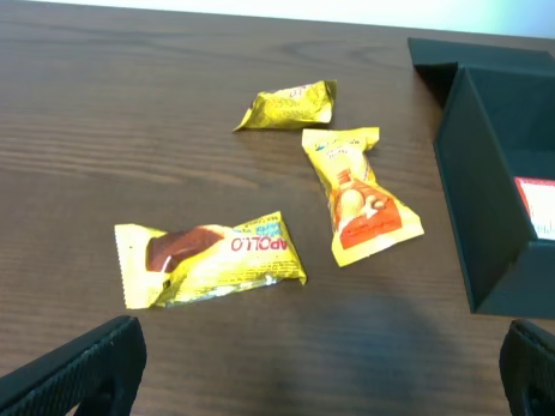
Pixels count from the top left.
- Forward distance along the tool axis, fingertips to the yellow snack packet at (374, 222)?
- Projected onto the approach axis, the distance from the fingertips to the yellow snack packet at (374, 222) comes to 16.9 centimetres.
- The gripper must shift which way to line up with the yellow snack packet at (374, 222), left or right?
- The lateral correction needed for the yellow snack packet at (374, 222) is to the right.
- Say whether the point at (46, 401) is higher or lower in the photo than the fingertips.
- In the photo, the point at (46, 401) appears lower than the fingertips.
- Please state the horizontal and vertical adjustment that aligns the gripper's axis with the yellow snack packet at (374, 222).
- Aligning the claw with the yellow snack packet at (374, 222) in the gripper's own frame takes 3.9 centimetres right and 6.2 centimetres down.
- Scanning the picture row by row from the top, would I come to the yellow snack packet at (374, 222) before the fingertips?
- Yes.
